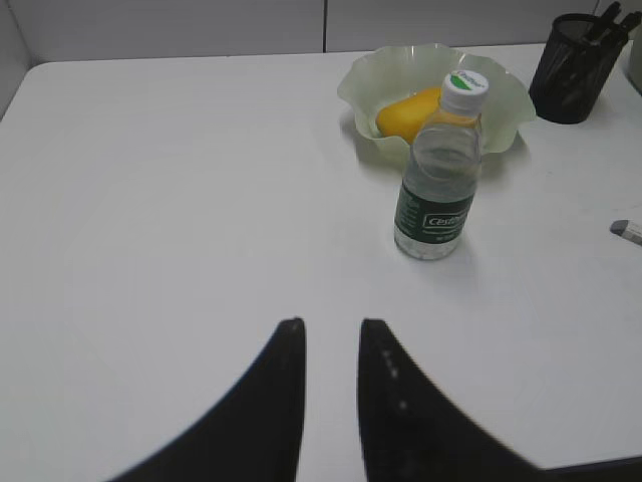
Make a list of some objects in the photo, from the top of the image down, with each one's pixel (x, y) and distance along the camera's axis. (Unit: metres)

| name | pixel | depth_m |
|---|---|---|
| black mesh pen holder | [581, 51] | 0.539 |
| pale green bowl | [375, 80] | 0.601 |
| yellow mango | [405, 117] | 0.528 |
| clear plastic water bottle | [438, 187] | 0.385 |
| black and silver marker | [626, 229] | 0.473 |

